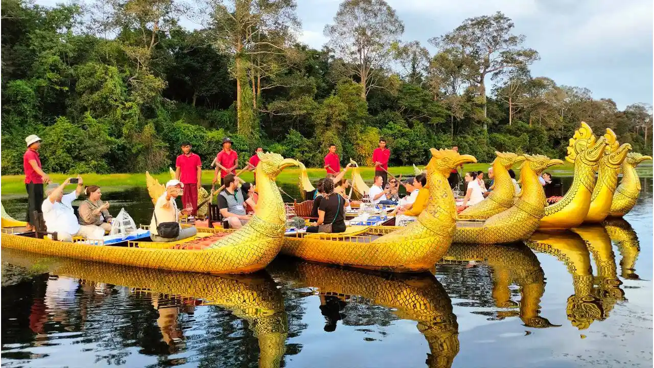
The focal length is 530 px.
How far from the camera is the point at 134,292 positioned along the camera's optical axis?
7637 millimetres

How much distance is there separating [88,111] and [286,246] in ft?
77.5

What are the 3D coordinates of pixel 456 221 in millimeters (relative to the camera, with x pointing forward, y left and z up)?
(7957, -1939, -557)

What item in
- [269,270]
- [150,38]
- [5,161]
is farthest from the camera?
[150,38]

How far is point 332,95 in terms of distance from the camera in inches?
1531

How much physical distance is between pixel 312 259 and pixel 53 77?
25.8 meters

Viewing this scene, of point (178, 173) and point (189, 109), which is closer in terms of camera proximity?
point (178, 173)

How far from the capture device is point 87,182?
2547 cm

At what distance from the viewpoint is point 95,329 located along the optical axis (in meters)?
6.11

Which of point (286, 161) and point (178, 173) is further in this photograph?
point (178, 173)

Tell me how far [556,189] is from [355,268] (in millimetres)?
10173

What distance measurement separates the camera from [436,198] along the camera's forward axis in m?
7.93

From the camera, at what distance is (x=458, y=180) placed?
716 inches

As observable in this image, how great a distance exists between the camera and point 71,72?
29422mm

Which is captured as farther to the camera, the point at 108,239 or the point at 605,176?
the point at 605,176

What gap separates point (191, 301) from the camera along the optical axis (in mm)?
7145

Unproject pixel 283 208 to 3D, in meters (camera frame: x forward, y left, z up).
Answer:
(8.34, 0.69, -0.38)

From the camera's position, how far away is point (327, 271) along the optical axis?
29.1 ft

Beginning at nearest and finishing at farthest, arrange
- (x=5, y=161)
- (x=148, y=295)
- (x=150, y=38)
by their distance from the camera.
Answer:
(x=148, y=295) < (x=5, y=161) < (x=150, y=38)

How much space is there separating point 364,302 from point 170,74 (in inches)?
1362

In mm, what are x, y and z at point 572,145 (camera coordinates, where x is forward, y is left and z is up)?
(12828, -5950, 935)

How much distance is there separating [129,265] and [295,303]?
3.48m

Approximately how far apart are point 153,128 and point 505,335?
91.5 ft
